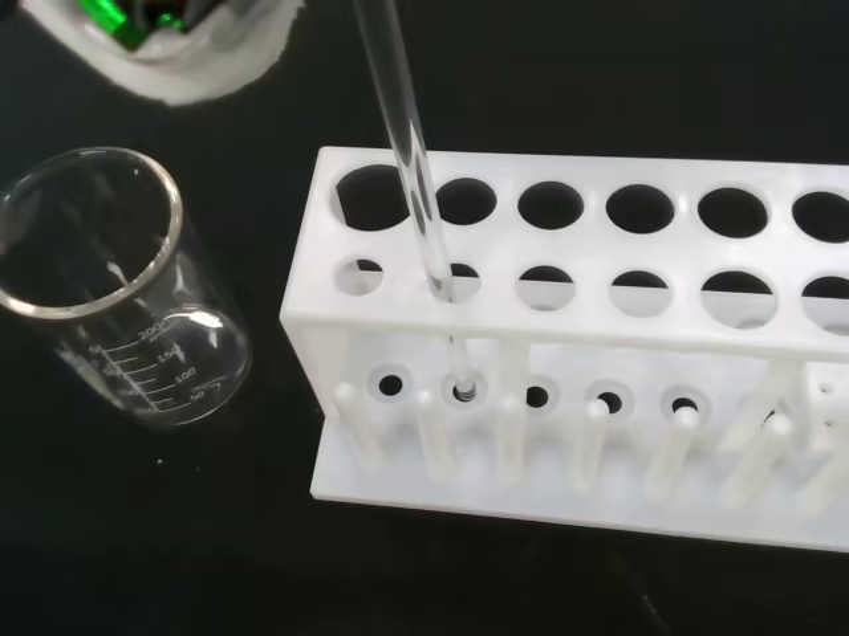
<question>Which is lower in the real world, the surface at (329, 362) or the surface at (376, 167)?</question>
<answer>The surface at (329, 362)</answer>
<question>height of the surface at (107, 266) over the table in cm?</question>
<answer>5.1 centimeters</answer>
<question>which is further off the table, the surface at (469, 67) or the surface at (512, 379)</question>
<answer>The surface at (512, 379)</answer>
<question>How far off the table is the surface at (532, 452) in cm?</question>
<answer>0.0 centimeters</answer>
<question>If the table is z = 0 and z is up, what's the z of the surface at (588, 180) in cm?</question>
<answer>8.7 centimeters</answer>
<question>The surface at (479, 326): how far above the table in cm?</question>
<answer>8.6 centimeters</answer>
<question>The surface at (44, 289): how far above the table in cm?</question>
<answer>6.5 centimeters</answer>
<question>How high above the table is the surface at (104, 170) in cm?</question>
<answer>8.9 centimeters</answer>
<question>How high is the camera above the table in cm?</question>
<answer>30.0 centimeters</answer>
